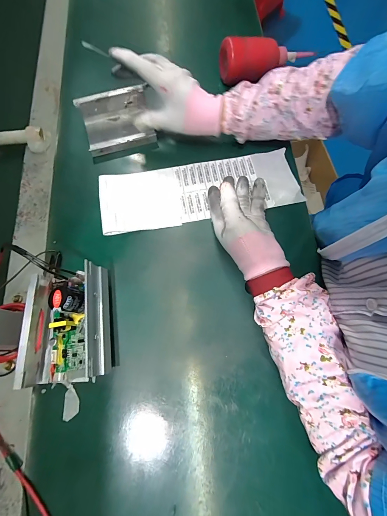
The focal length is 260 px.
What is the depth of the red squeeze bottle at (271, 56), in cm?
46.2
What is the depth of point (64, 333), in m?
0.285
